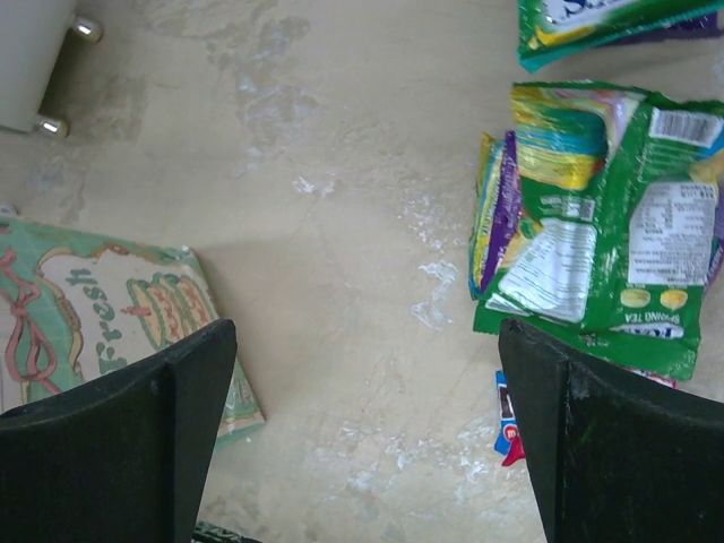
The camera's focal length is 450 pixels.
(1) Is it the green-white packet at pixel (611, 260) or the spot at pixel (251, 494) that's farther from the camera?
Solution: The spot at pixel (251, 494)
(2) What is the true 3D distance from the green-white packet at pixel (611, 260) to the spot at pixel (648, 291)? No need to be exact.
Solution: 3 cm
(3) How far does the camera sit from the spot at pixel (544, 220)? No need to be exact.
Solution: 28 cm
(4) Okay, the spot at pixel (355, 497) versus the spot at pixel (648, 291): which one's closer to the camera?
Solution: The spot at pixel (648, 291)
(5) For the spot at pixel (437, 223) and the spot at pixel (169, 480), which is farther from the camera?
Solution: The spot at pixel (437, 223)
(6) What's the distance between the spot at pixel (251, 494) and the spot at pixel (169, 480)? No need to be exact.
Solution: 39 cm
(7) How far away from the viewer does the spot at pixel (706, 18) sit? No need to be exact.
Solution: 31 cm
